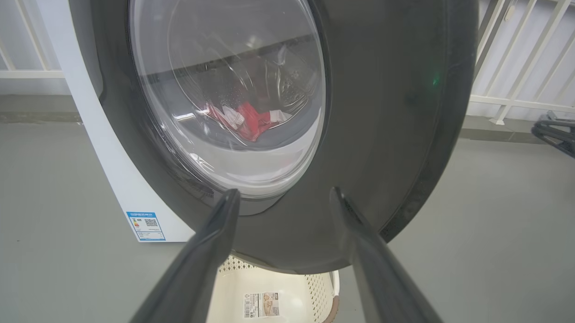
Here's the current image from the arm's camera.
point x=117, y=264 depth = 0.567 m
lens-to-point x=344, y=308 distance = 0.516 m
range delta point x=529, y=79 minus point x=529, y=183 = 0.398 m
larger camera distance point x=89, y=168 or point x=524, y=254 = point x=89, y=168
lens-to-point x=101, y=260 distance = 0.573 m
